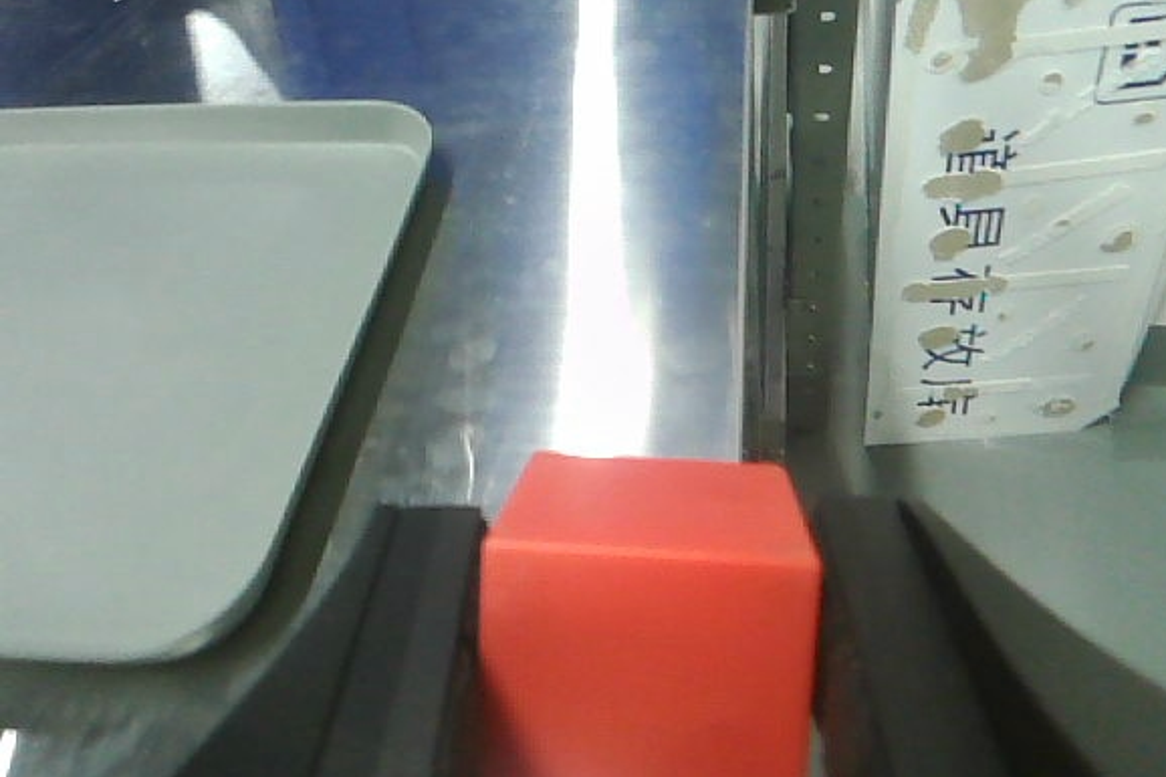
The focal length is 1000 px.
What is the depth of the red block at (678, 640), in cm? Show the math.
Actual size ≈ 3.2 cm
Edge pixels: (479, 633), (818, 645)
Size in the image = √((818 - 479)² + (645 - 633)²) = 339 px
Distance = focal length · actual size / size in the image = 1000 · 3.2 / 339 = 9.4 cm
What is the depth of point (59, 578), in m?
0.29
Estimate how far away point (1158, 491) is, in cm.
109.8
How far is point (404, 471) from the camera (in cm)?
29.8
